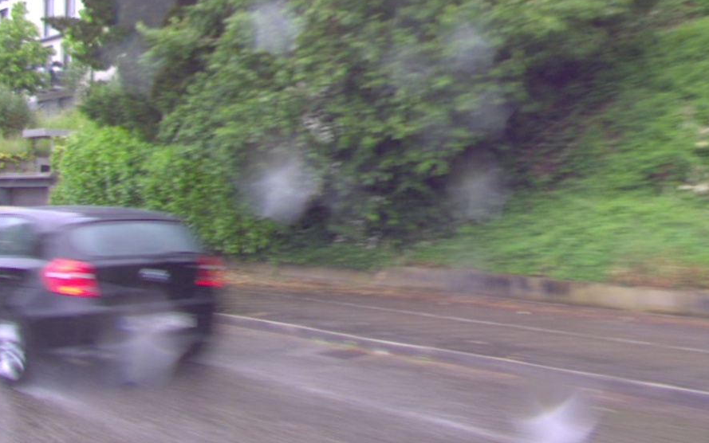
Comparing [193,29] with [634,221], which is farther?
[193,29]

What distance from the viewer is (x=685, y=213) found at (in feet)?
35.3

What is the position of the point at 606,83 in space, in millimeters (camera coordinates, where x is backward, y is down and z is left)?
(-15542, -2732, -5100)

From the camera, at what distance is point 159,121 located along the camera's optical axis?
688 inches

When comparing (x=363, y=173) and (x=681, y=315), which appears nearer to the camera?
(x=681, y=315)

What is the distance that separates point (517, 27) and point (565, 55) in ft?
3.37

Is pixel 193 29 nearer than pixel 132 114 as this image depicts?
Yes

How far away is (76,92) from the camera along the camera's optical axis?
3904 centimetres

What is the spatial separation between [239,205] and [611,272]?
7.16 metres

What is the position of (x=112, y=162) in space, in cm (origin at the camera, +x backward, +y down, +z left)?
(-1752, -121, 496)

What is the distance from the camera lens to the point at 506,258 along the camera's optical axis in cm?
1122

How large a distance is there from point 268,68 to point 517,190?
483 cm

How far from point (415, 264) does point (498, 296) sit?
1786mm

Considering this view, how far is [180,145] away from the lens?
15.5m

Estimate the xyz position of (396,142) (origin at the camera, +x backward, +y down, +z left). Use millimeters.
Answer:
(-12426, -1201, -670)

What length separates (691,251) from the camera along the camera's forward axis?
9.08 meters

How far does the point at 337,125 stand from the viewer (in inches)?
451

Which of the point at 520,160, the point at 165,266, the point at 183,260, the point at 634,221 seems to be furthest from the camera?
the point at 520,160

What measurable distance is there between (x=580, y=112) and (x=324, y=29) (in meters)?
6.36

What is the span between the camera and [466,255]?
11890 millimetres

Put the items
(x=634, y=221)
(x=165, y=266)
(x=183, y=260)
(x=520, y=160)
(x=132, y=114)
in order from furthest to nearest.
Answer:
(x=132, y=114) > (x=520, y=160) > (x=634, y=221) > (x=183, y=260) > (x=165, y=266)

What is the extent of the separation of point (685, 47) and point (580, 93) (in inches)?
92.5

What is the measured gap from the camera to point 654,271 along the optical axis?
9166mm
